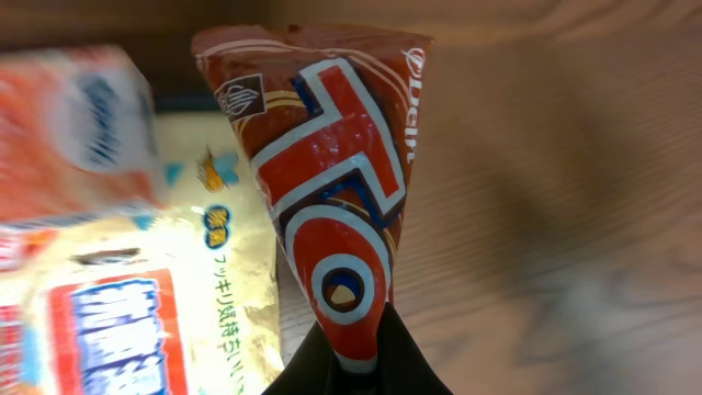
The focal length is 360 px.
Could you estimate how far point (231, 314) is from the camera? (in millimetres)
That's 152 millimeters.

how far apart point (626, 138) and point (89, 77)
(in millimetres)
~335 millimeters

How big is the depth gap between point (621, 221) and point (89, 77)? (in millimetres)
Around 161 millimeters deeper.

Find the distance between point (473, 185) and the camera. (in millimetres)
Close to 226 millimeters.

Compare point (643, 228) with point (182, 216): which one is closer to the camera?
Point (182, 216) is closest.

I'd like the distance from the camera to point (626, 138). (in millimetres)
Its depth is about 271 millimeters.

